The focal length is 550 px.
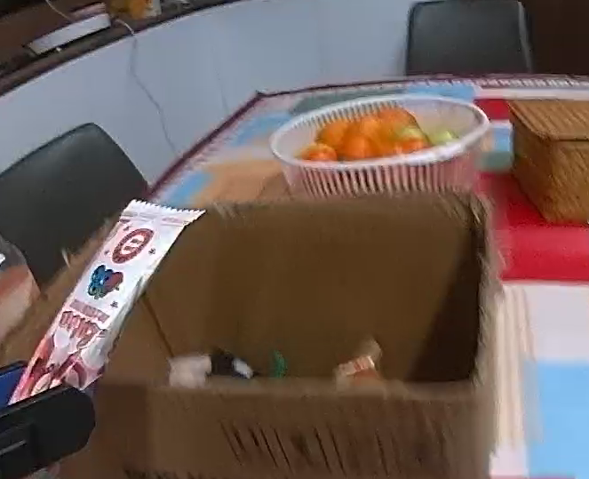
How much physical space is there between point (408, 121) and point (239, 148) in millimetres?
325

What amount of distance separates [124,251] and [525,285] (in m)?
0.364

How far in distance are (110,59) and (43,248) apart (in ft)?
2.660

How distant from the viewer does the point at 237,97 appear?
2.166 m

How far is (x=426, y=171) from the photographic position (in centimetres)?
55.1

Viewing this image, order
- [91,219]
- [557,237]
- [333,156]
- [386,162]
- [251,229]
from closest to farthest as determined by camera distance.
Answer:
[251,229] < [557,237] < [386,162] < [333,156] < [91,219]

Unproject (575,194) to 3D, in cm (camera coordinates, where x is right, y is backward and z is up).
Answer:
(27.4, -49.8, 5.6)

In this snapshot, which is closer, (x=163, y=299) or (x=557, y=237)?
(x=163, y=299)

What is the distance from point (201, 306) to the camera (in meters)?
0.363

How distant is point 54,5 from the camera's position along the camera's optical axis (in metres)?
1.782

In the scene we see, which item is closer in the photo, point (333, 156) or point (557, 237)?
point (557, 237)

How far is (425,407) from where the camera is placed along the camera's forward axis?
15.8 cm

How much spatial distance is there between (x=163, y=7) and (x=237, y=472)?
2.054 metres

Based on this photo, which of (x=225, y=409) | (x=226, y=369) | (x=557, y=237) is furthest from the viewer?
(x=557, y=237)

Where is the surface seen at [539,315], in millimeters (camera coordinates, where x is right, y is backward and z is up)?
(191, -397, -56)

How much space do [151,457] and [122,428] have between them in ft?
0.063

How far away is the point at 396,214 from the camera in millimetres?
289

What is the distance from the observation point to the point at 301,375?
0.367 m

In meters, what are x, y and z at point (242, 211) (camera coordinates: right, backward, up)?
(-0.031, -0.319, 0.017)

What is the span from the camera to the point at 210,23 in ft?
6.687

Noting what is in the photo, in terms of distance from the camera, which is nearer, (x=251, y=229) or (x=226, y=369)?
(x=251, y=229)

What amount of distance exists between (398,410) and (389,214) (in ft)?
0.479

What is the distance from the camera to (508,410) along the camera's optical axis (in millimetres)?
323
